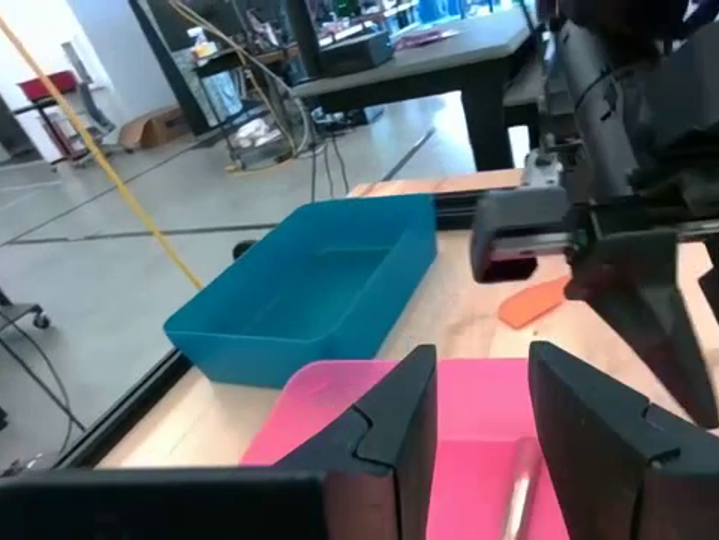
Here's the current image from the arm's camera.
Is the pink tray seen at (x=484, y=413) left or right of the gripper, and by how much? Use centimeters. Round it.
2 centimeters right
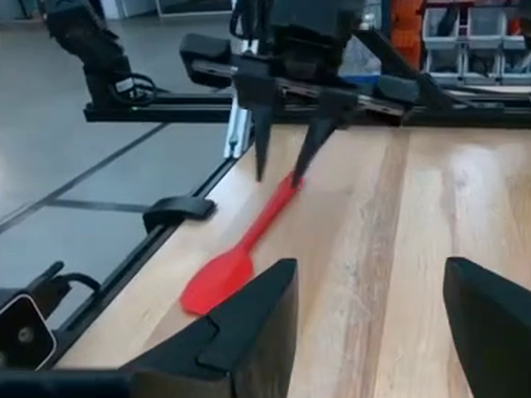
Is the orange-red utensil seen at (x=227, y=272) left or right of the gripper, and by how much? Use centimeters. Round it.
8 centimeters left
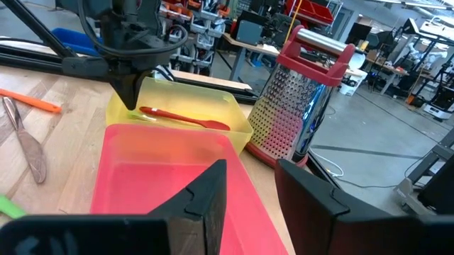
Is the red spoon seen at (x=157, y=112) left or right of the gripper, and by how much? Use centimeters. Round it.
16 centimeters left
